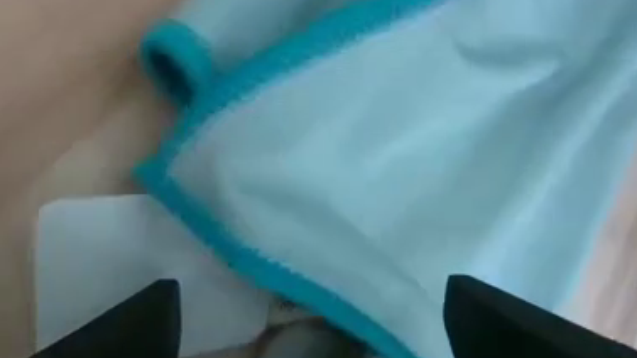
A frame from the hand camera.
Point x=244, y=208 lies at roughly 11.6 centimetres from the camera.
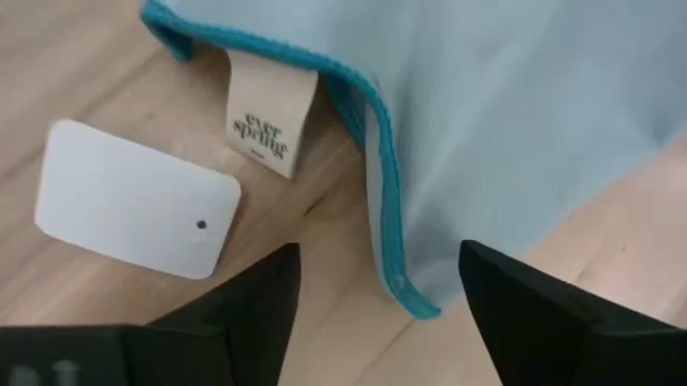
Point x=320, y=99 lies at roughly 11.8 centimetres from the camera.
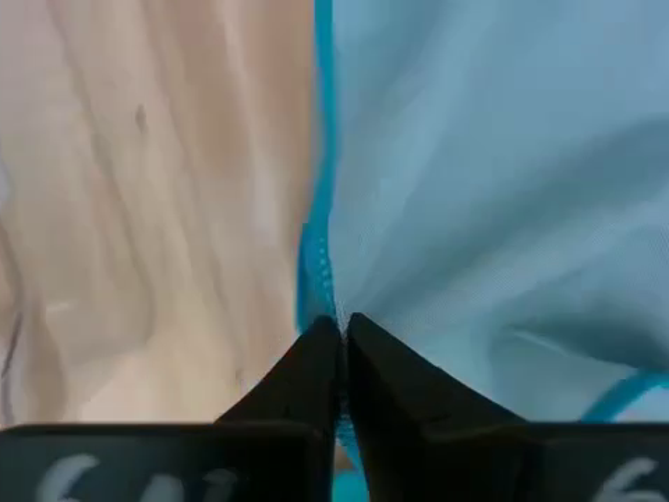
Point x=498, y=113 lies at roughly 18.6 centimetres from the camera.
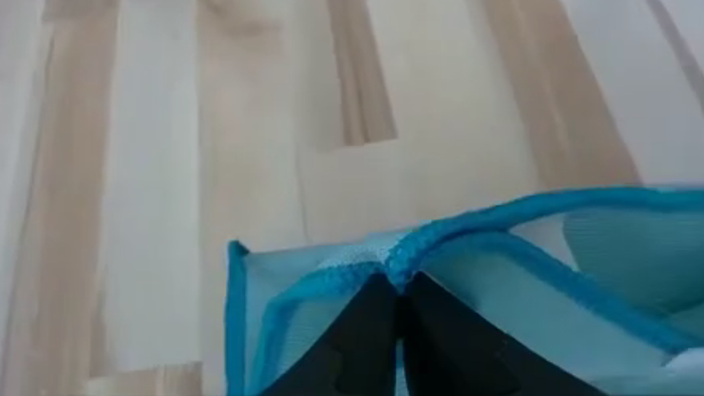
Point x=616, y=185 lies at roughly 20.5 centimetres from the camera.
